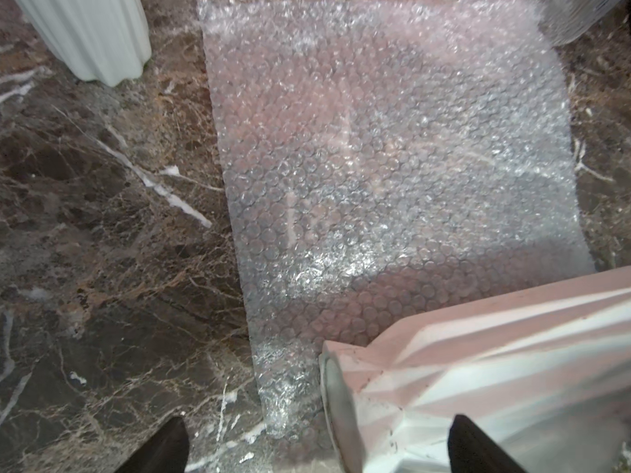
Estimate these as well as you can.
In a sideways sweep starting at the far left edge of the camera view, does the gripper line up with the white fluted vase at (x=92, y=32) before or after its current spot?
before
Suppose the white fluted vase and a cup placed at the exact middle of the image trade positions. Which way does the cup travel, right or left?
left
